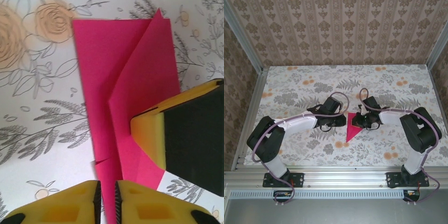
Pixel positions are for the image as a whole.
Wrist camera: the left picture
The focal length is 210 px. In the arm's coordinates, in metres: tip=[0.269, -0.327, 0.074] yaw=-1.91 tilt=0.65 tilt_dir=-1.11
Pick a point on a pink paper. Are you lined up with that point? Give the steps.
Pink paper: pixel (113, 58)
Going straight down, the gripper lands at: (68, 162)
Gap right in the picture ≈ 0.036 m
Gap up in the picture ≈ 0.075 m
Picture right, in the arm's axes = (cos(yaw), sin(yaw)) = (cos(-1.91), sin(-1.91)) = (-0.333, -0.943)
Picture up, in the arm's axes = (-sin(yaw), cos(yaw)) = (0.943, -0.333)
Move = gap right × picture right + gap up × picture up = 0.036 × (-0.333, -0.943) + 0.075 × (0.943, -0.333) = (0.059, -0.059) m
New position = tip + move = (0.269, -0.327) + (0.059, -0.059) = (0.328, -0.386) m
Length of the move = √(0.059² + (-0.059)²) = 0.083 m
Lined up (within 0.02 m)? 0.083 ≥ 0.02, so no
